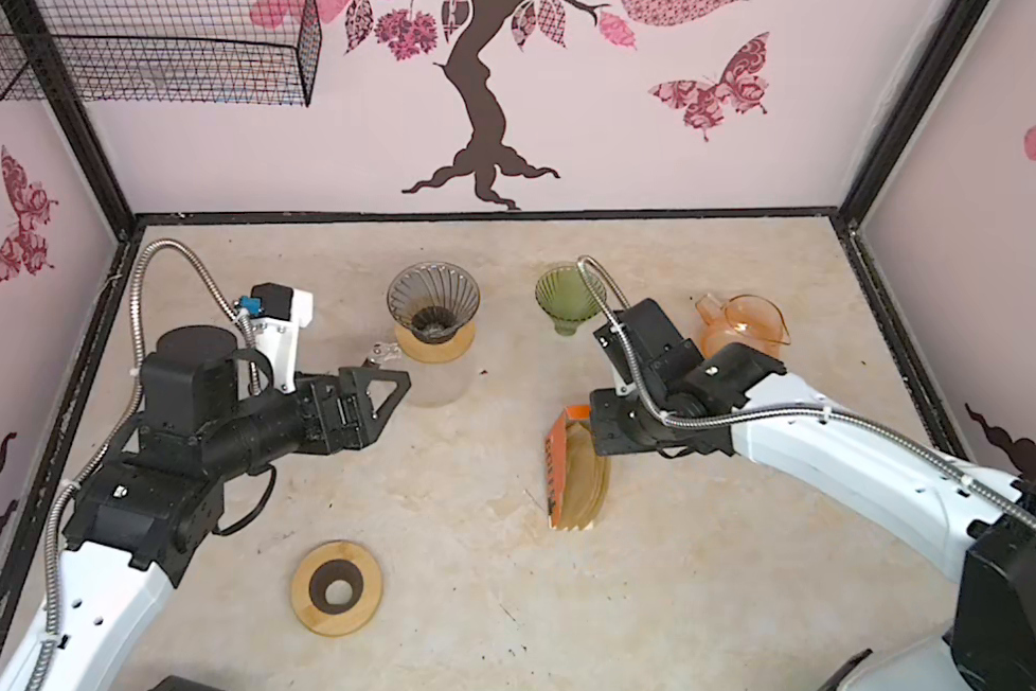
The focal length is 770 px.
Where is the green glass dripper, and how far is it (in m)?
(571, 295), 1.068 m
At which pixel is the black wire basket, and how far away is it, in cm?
(77, 18), 95.9 cm
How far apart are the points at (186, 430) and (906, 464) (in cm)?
48.2
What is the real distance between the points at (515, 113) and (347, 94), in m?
0.25
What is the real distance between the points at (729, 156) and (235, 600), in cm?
94.1
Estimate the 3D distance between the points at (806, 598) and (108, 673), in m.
0.73
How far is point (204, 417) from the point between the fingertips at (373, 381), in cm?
20.3
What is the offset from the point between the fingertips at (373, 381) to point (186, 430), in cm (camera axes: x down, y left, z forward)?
1.2, 11.0, -18.9
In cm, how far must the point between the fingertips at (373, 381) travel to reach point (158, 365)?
23.6
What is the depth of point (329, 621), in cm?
82.4
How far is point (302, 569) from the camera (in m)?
0.86
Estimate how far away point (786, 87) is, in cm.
114.1
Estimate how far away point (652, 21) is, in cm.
103.6
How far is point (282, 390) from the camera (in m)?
0.64
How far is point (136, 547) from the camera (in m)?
0.49
